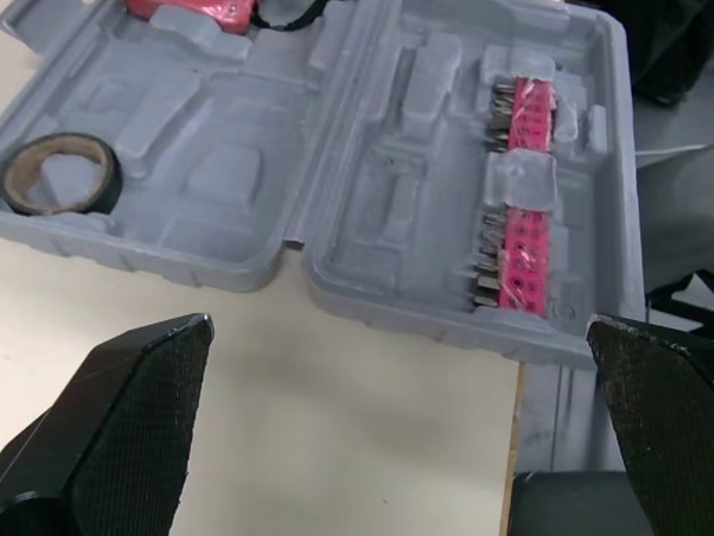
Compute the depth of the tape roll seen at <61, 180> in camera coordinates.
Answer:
21.1 centimeters.
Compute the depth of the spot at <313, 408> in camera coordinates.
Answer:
18.0 centimeters.
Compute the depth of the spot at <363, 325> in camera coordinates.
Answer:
19.8 centimeters.
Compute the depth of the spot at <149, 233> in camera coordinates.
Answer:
20.5 centimeters.
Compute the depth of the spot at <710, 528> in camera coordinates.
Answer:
6.6 centimeters.
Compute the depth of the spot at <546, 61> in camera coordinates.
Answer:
26.2 centimeters.
